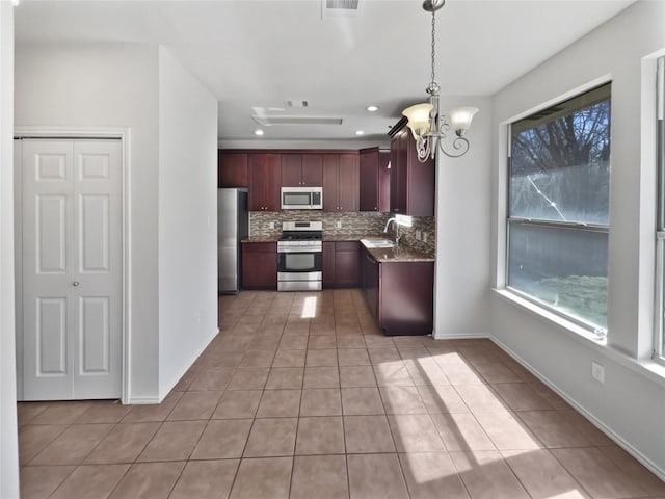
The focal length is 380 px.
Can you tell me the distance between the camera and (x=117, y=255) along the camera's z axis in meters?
2.81

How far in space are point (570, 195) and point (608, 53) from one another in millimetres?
961

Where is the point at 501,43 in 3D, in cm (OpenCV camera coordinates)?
(119, -146, 271)

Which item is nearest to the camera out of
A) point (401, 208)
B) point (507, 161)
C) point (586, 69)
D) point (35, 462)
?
point (35, 462)

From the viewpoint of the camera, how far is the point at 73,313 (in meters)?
2.79

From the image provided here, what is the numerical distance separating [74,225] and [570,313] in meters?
3.74

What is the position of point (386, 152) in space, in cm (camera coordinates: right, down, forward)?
(91, -166, 654)

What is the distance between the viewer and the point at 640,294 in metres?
2.18

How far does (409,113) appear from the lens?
2.27m

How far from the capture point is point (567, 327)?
2.76 metres

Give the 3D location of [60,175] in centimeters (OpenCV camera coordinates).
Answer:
(-195, -53, 275)

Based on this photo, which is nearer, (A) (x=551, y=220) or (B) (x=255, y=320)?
(A) (x=551, y=220)

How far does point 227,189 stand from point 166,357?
12.3 feet

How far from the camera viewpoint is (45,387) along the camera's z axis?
2.81 meters

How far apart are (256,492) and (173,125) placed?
103 inches

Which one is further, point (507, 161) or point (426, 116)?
point (507, 161)

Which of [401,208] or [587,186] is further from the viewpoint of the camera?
[401,208]

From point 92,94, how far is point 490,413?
141 inches

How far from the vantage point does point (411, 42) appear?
106 inches

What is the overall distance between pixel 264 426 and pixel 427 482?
3.50 ft

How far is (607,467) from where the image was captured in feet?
6.82

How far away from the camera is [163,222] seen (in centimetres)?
288

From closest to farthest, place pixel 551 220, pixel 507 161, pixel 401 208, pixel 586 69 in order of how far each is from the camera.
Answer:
pixel 586 69 < pixel 551 220 < pixel 507 161 < pixel 401 208
